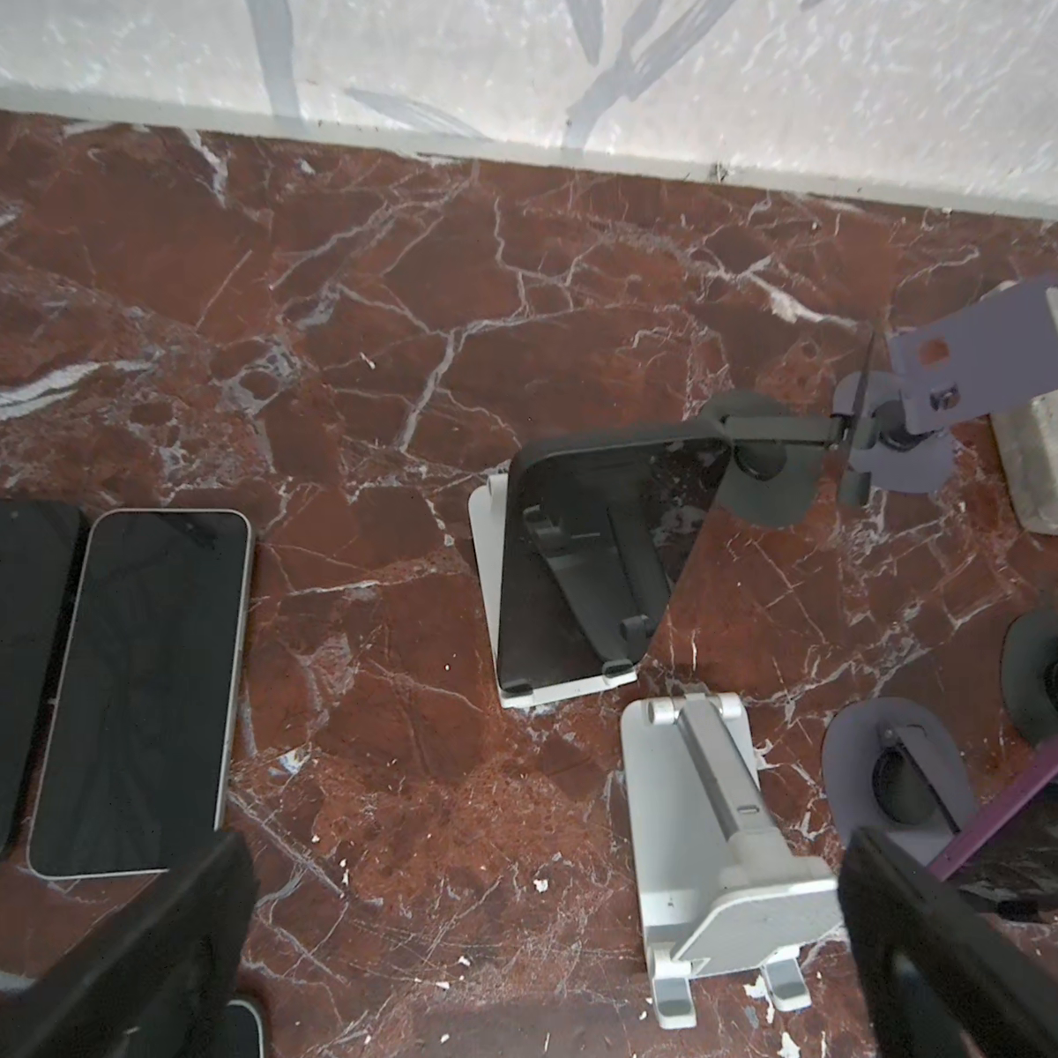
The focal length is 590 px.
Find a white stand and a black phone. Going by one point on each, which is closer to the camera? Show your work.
White stand: at (735, 901), depth ≈ 18.9 cm
Black phone: at (141, 725), depth ≈ 25.5 cm
Comparison: 18.9 < 25.5
Closer: white stand
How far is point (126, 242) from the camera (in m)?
0.340
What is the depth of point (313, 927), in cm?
24.7
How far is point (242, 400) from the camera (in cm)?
32.0
